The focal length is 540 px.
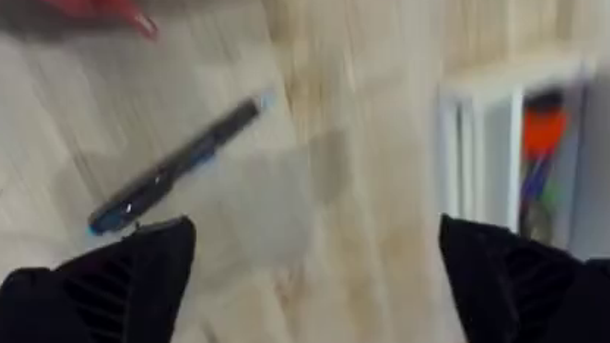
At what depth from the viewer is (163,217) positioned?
35.5 cm

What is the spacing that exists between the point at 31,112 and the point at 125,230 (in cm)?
9.1

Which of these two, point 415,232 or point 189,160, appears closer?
point 189,160

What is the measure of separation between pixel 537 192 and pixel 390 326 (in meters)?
0.17

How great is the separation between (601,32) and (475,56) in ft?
0.42

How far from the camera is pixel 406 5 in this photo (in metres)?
0.37

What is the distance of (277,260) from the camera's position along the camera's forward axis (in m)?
0.40

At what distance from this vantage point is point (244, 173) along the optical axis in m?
0.37

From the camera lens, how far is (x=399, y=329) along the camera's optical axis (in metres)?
0.48

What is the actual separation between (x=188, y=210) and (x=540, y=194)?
0.29m

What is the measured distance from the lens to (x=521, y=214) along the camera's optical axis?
44.6 centimetres

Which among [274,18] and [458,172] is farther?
[458,172]

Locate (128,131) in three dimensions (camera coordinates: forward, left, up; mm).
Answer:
(327, 106, 24)

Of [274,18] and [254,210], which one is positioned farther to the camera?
[254,210]

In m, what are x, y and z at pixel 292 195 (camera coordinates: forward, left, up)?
(0.387, 0.009, -0.018)

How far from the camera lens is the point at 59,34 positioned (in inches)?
11.64

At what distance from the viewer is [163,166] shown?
1.122 ft
